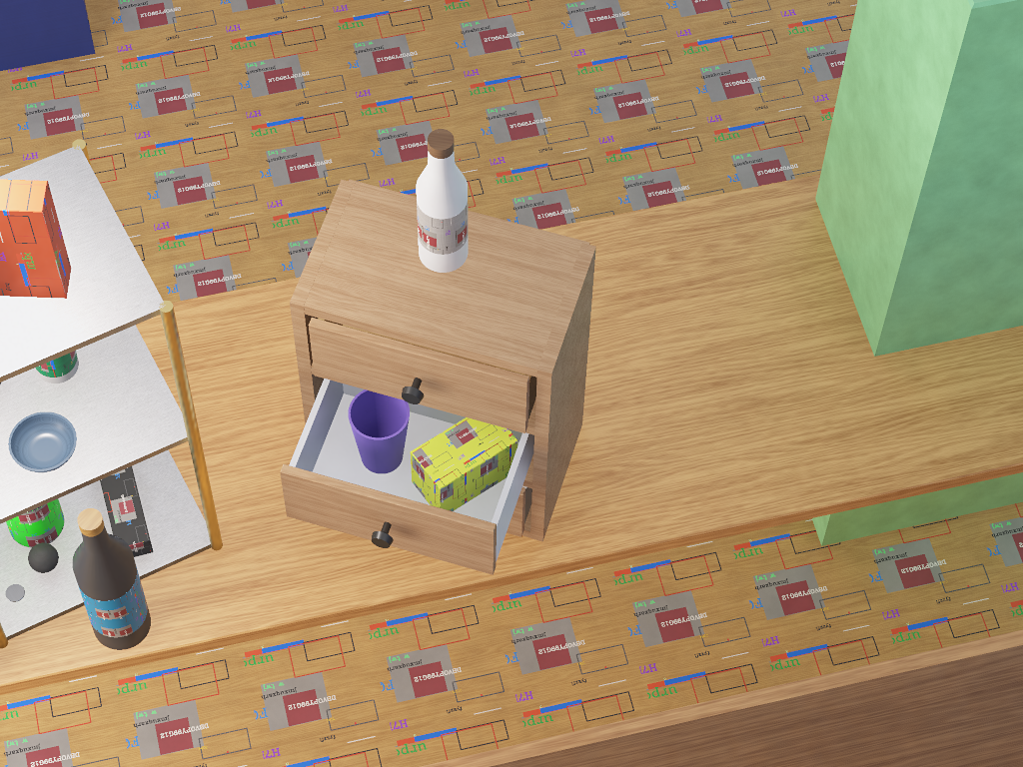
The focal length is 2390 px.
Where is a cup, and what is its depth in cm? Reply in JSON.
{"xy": [379, 429], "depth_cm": 307.5}
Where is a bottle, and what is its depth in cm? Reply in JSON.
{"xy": [442, 207], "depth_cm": 276.9}
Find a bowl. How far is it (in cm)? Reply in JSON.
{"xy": [42, 441], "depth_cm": 291.8}
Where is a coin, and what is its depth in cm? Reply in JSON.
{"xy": [15, 592], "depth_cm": 314.3}
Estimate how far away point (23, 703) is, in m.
3.724
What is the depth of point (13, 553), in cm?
317.3
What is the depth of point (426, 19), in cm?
441.4
